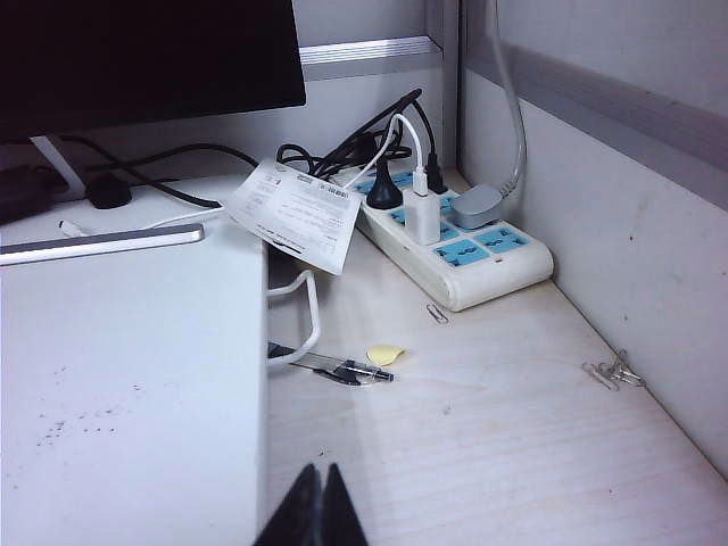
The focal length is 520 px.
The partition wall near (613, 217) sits 33.6 cm from the camera.
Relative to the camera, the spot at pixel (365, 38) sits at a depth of 58.7 cm.
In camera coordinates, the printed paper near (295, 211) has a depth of 44.8 cm.
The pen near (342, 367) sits 35.7 cm from the camera.
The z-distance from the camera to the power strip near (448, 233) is 44.1 cm.
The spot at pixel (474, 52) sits 53.6 cm from the camera.
